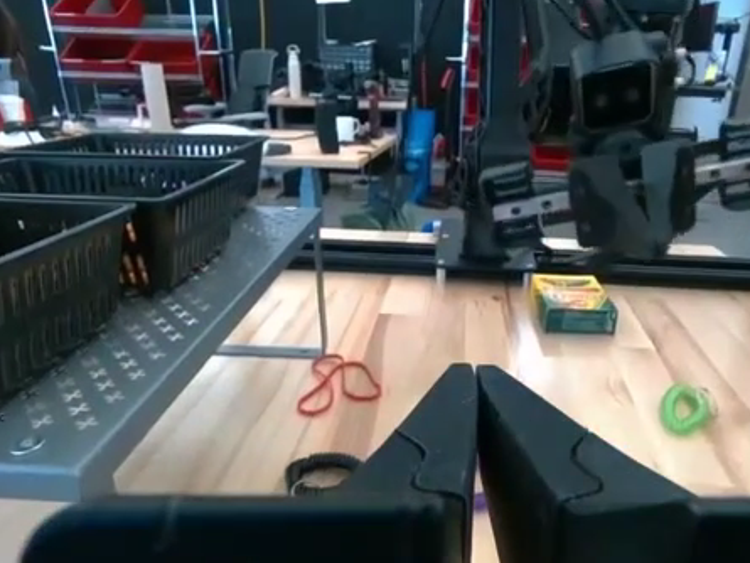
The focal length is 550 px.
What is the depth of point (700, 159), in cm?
33.1
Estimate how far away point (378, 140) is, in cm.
220.1
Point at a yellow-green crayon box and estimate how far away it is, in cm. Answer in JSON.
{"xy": [573, 304], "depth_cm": 55.3}
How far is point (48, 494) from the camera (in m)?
0.166
